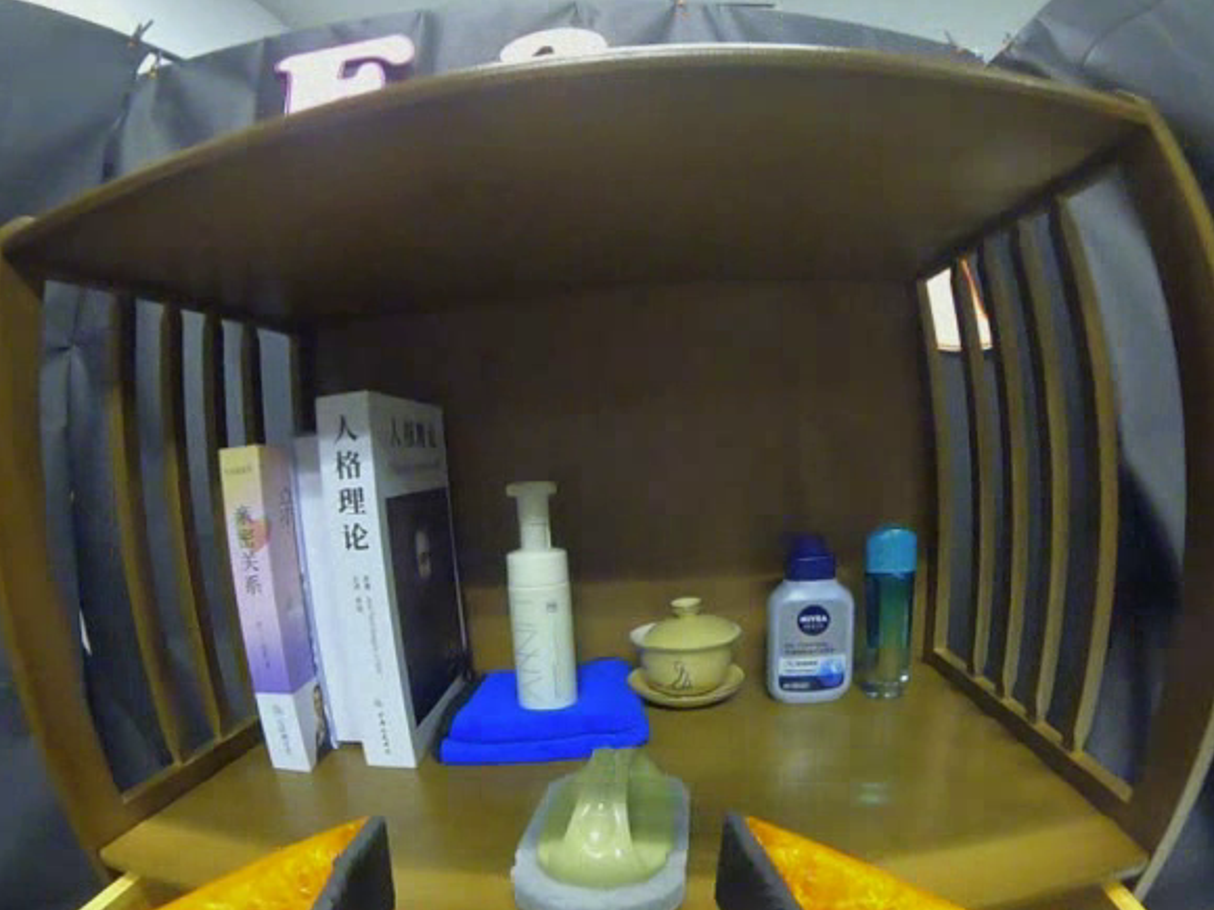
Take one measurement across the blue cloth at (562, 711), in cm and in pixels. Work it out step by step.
Physical size ≈ 12.6 cm
Opposite edges: (451, 726), (640, 702)
Size in the image = sqrt((640 - 451)^2 + (726 - 702)^2) = 191 px
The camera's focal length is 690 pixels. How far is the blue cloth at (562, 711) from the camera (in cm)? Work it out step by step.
Depth = focal length * physical size / size in the image = 690 * 12.6 / 191 = 45.5 cm
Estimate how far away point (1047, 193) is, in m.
0.244
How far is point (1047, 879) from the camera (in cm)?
21.6
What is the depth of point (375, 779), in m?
0.397
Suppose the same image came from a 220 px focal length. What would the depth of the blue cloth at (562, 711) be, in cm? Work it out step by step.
Depth = focal length * physical size / size in the image = 220 * 12.6 / 191 = 14.5 cm
